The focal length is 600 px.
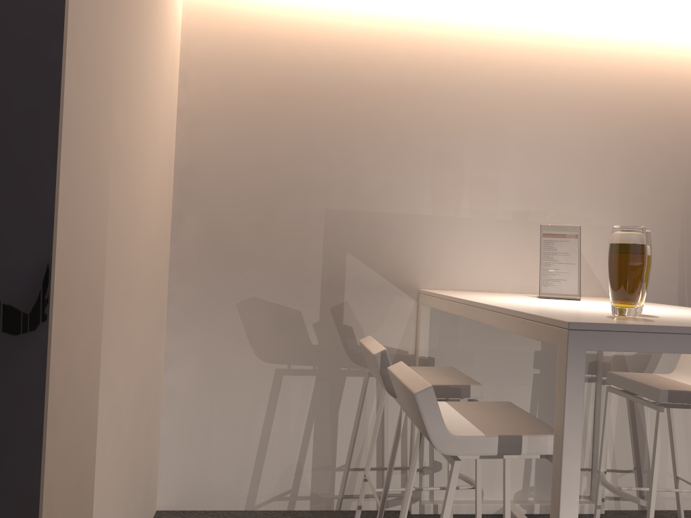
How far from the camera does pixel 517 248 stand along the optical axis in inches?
118

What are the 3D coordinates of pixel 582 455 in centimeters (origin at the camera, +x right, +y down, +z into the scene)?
(121, 100, 305)

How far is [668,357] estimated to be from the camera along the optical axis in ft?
10.2

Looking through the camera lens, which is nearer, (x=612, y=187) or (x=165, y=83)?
(x=165, y=83)

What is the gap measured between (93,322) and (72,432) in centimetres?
30

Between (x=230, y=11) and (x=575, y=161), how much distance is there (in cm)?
186

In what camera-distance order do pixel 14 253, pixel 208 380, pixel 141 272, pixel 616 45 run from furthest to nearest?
1. pixel 616 45
2. pixel 208 380
3. pixel 141 272
4. pixel 14 253

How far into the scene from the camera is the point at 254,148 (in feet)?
9.35

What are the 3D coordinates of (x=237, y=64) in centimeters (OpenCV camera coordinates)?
(-51, -92, 284)

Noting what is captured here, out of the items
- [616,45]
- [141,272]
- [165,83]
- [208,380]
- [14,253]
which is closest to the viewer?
[14,253]

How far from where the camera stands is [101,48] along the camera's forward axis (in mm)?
1595

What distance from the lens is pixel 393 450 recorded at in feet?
7.62

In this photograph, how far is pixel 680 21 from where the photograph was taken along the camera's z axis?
10.2ft

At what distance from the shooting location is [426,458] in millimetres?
2955

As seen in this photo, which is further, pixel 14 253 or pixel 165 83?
pixel 165 83

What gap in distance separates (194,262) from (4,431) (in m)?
1.56

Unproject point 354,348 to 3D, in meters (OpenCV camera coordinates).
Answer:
(0.04, 0.43, 2.91)

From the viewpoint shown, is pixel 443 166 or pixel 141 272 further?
pixel 443 166

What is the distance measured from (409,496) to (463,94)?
1911 mm

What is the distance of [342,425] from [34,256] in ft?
6.27

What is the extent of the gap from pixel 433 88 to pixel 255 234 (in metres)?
1.13

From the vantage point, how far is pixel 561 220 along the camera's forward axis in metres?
3.04

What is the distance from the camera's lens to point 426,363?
9.52ft
